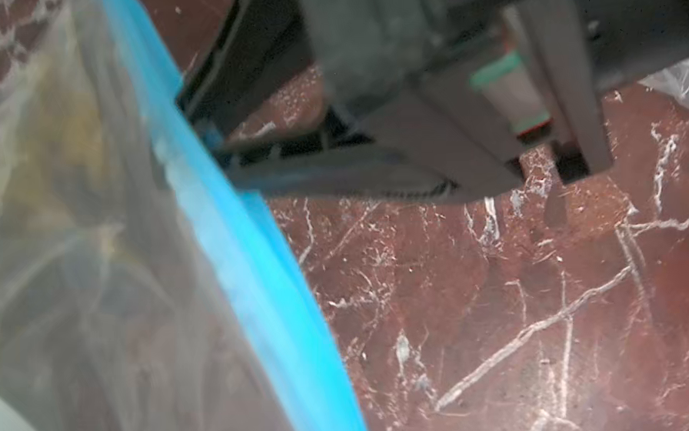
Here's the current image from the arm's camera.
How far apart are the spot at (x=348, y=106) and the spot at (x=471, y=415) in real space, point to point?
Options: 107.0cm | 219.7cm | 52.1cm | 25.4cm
25.4cm
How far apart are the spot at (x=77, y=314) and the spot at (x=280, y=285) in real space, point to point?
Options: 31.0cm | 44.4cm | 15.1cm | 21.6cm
21.6cm
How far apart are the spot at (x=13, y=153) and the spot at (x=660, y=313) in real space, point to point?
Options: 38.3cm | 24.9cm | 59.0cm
38.3cm
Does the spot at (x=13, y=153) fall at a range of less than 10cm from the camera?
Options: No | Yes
No
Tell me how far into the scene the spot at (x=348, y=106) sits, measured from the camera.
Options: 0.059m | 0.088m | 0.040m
0.059m
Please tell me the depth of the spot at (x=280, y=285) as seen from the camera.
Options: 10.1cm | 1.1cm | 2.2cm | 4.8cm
10.1cm
